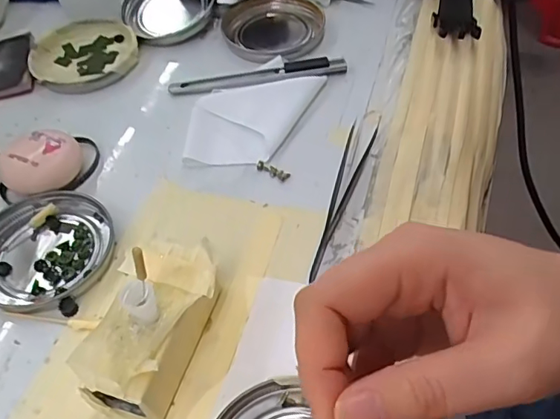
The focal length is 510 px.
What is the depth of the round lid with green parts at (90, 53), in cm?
39.3
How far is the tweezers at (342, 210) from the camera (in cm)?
30.4
